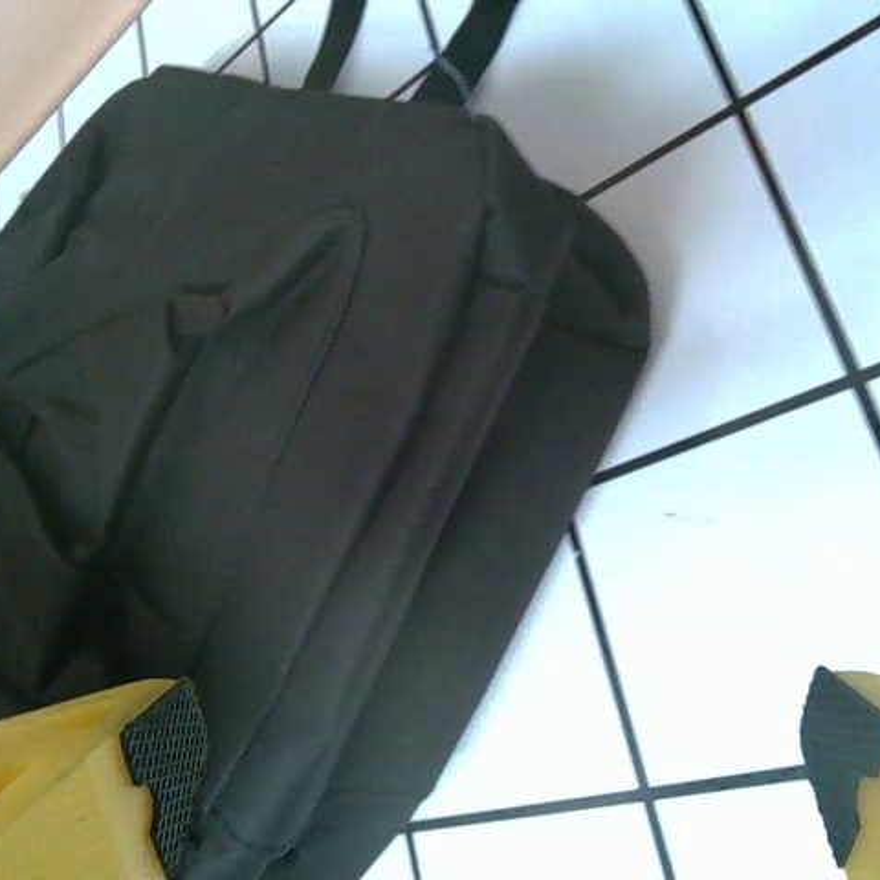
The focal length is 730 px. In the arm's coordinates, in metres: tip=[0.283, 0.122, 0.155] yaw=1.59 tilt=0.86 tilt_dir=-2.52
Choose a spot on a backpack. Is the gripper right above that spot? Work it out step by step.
Backpack: at (303, 404)
Spot straight below the gripper: (777, 646)
Gap right in the picture ≈ -0.102 m
Gap up in the picture ≈ 0.071 m
Picture right, in the arm's axes = (cos(yaw), sin(yaw)) = (cos(1.59), sin(1.59)) = (-0.019, 1.000)
Picture up, in the arm's axes = (-sin(yaw), cos(yaw)) = (-1.000, -0.019)
Move = gap right × picture right + gap up × picture up = -0.102 × (-0.019, 1.000) + 0.071 × (-1.000, -0.019) = (-0.069, -0.103) m
Target = tip + move = (0.283, 0.122) + (-0.069, -0.103) = (0.214, 0.019) m
Distance to move = √((-0.069)² + (-0.103)²) = 0.124 m
Lined up (within 0.02 m)? 0.124 ≥ 0.02, so no
